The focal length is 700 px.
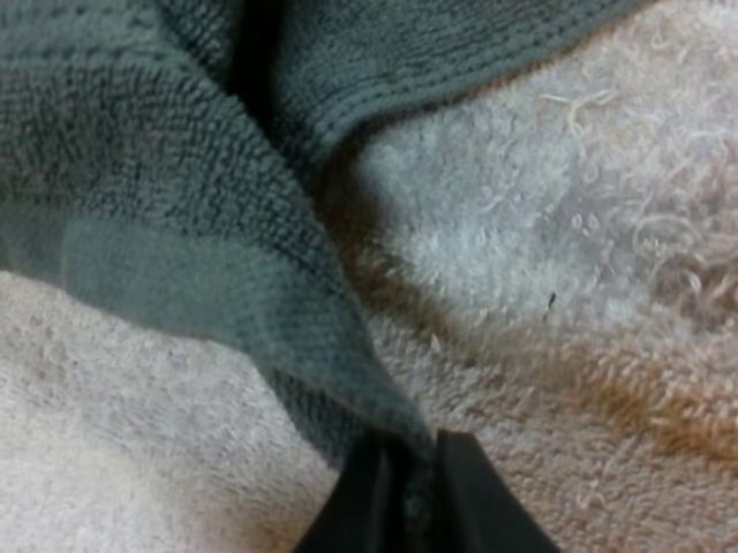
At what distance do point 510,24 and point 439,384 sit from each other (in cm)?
8.2

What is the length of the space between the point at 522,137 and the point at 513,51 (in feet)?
0.06

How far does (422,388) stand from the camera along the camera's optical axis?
16.7 centimetres

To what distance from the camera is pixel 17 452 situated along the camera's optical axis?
0.20m

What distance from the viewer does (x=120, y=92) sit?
13.5cm

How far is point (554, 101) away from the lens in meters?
0.16

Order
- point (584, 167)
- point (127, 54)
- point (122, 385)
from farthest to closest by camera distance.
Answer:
1. point (122, 385)
2. point (584, 167)
3. point (127, 54)

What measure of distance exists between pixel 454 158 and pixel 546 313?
1.64 inches

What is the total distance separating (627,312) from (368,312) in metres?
0.06

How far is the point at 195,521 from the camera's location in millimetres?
182

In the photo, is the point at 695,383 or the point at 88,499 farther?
the point at 88,499

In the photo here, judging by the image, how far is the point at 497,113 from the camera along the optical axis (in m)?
0.16

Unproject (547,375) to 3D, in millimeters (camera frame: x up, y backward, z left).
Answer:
(-20, -160, -38)

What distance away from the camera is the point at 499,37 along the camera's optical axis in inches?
5.99

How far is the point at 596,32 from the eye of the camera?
0.16 metres

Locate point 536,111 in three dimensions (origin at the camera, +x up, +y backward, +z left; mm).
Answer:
(40, -159, -36)

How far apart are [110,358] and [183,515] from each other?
0.04 meters

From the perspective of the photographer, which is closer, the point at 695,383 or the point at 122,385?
the point at 695,383

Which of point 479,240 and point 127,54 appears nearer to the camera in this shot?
point 127,54

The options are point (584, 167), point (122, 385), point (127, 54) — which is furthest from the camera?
point (122, 385)

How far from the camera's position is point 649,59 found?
0.15 metres

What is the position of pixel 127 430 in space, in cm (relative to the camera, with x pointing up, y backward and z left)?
(-3.8, -18.6, 6.6)
